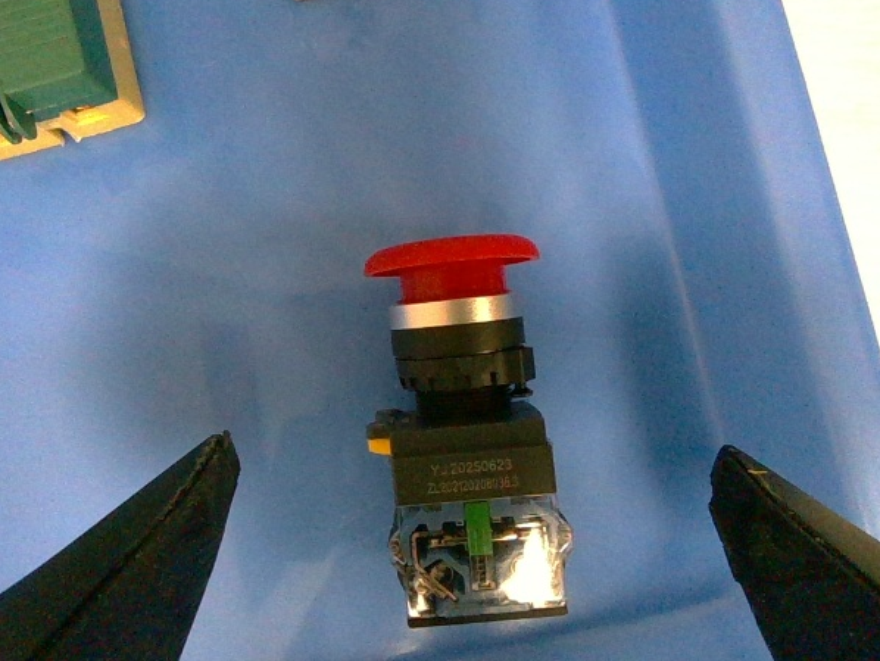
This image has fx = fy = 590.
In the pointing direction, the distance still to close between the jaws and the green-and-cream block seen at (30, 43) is 60mm.
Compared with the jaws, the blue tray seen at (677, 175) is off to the right.
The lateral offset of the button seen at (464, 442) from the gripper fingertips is 1mm right.
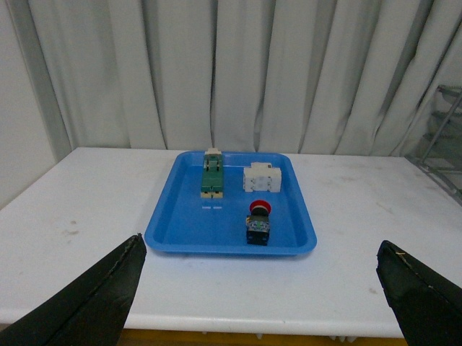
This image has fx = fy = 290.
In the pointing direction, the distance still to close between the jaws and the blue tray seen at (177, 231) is 300mm.
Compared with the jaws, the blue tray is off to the left.
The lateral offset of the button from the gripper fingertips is 37mm right.
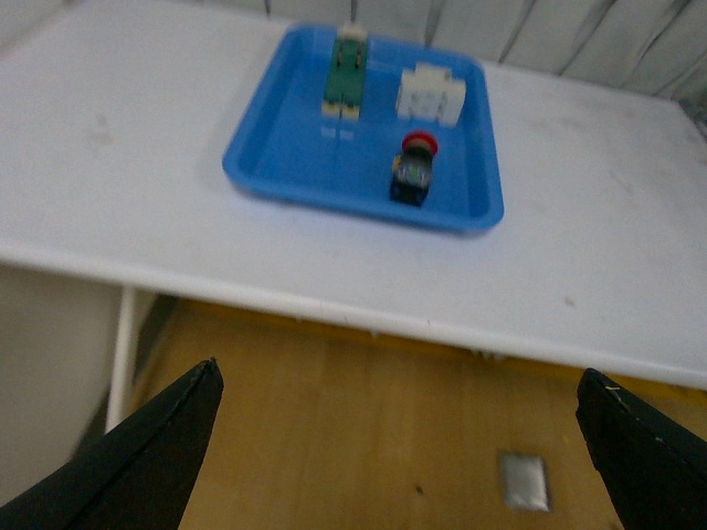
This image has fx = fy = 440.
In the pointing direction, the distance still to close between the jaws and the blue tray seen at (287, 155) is 378mm.
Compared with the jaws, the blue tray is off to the left.
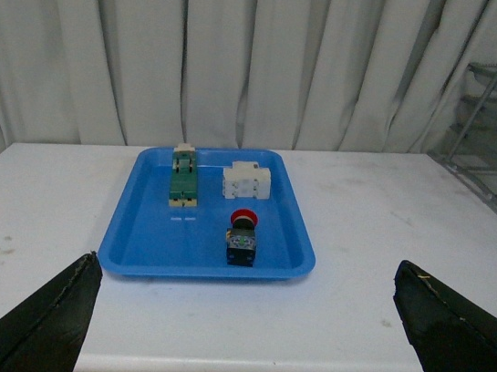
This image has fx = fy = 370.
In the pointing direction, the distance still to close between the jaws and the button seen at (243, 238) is 282mm.
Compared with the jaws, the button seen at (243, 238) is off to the right.
